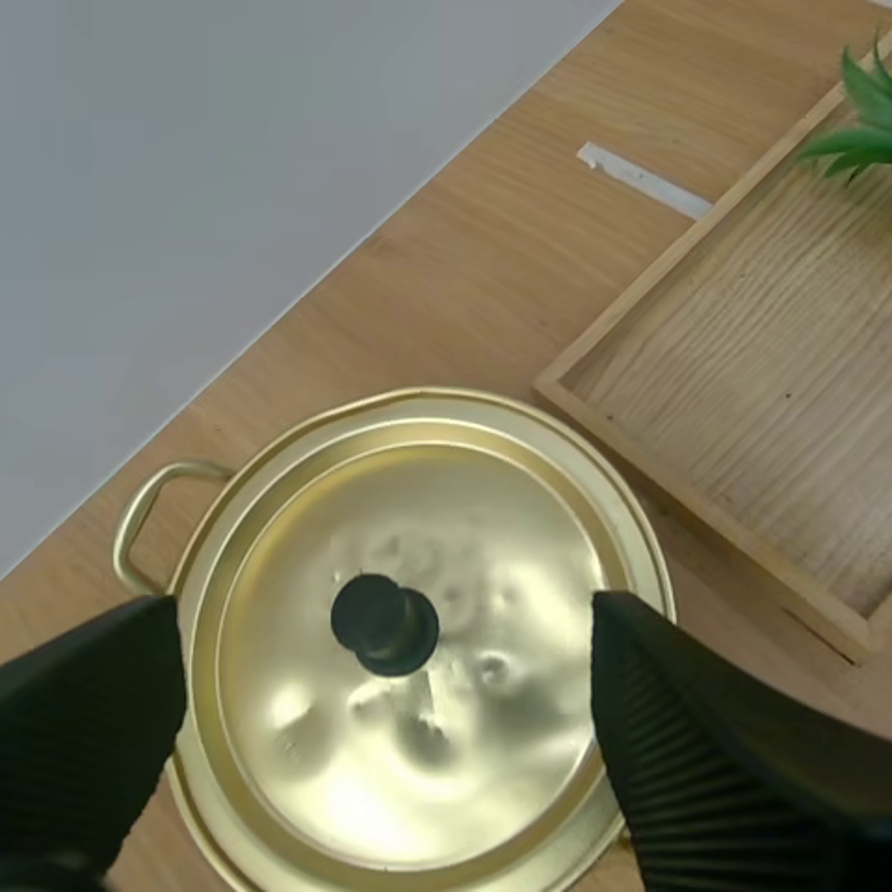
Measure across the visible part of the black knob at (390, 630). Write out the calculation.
True size ≈ 3.5 cm
Edge pixels: (333, 601), (434, 652)
Size in the image = √((434 - 333)² + (652 - 601)²) = 113 px
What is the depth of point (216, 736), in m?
0.23
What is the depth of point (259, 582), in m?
0.25
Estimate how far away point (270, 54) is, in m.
0.30
